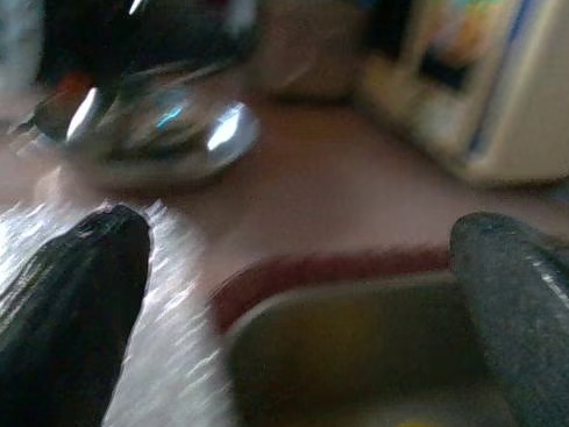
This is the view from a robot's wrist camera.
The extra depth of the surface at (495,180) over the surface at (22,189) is 6.2 centimetres.
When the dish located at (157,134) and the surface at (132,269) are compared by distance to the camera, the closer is the surface at (132,269).
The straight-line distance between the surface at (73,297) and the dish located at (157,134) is 29.9 centimetres.
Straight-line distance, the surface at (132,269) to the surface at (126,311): 0.8 centimetres.
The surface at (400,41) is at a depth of 43.6 centimetres.
